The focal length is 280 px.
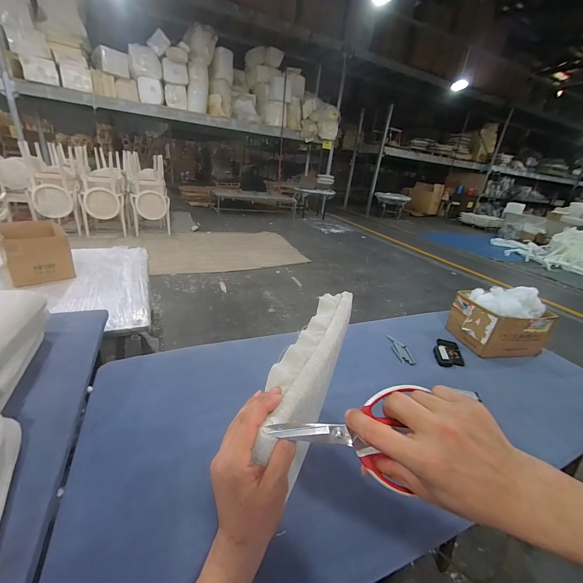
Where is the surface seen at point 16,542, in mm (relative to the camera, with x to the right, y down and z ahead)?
(-447, 409, 454)

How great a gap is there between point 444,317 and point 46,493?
5.196 feet

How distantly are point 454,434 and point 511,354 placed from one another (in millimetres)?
1175

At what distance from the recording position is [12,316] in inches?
27.70

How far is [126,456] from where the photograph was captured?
622 millimetres

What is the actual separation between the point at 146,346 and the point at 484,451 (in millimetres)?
1394

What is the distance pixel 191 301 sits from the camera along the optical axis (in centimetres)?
281.2

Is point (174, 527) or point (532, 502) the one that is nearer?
point (532, 502)

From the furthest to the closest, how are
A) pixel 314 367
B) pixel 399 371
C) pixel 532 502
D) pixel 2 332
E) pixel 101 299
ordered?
pixel 101 299
pixel 399 371
pixel 2 332
pixel 314 367
pixel 532 502

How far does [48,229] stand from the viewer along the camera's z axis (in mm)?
1721

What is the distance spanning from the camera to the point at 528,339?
1116 millimetres

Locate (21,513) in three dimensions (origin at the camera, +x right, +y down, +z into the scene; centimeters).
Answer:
(-47.3, 39.0, 48.8)

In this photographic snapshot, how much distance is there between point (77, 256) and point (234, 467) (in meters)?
2.18

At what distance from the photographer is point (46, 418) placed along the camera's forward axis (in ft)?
2.14

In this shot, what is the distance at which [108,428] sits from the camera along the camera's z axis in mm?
682

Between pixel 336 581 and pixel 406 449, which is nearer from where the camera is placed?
pixel 406 449

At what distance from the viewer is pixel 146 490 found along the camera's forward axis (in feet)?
1.86

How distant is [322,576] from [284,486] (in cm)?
39.0

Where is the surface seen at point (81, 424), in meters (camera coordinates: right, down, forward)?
(-0.529, 0.335, 0.701)

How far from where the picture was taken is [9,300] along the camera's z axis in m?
0.75

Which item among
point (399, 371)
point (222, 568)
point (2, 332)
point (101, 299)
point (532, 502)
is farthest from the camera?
point (101, 299)

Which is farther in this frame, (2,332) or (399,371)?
(399,371)

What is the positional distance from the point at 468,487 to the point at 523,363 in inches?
46.19
